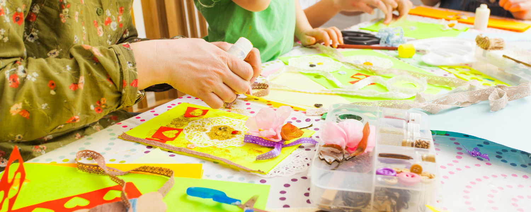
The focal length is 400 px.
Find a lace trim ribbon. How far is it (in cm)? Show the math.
Pixel: (119, 172)
Edge pixels: (76, 160), (172, 186)
Size in the image = √((172 - 76)² + (186 - 160)²) = 99 px
Actual size ≈ 11.6 cm
Distance from the camera = focal length × actual size / size in the image = 400 × 11.6 / 99 = 46.9 cm
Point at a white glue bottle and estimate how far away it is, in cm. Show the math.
Pixel: (241, 51)
Edge pixels: (239, 37), (250, 95)
Size in the image = √((250 - 239)² + (95 - 37)²) = 59 px
Actual size ≈ 8.8 cm
Distance from the camera = focal length × actual size / size in the image = 400 × 8.8 / 59 = 59.7 cm
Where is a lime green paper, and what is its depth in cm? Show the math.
Pixel: (227, 152)
Edge pixels: (127, 131), (284, 157)
Size in the image = √((284 - 127)² + (157 - 131)²) = 159 px
Actual size ≈ 20.9 cm
Distance from the camera = focal length × actual size / size in the image = 400 × 20.9 / 159 = 52.6 cm
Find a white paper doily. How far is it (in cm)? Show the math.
Pixel: (288, 165)
Edge pixels: (241, 171), (309, 158)
Size in the image = √((309 - 241)² + (171 - 158)²) = 69 px
Actual size ≈ 8.5 cm
Distance from the camera = focal length × actual size / size in the image = 400 × 8.5 / 69 = 49.3 cm
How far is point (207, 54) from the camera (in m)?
0.562
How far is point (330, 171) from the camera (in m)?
0.414
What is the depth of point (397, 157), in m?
0.428
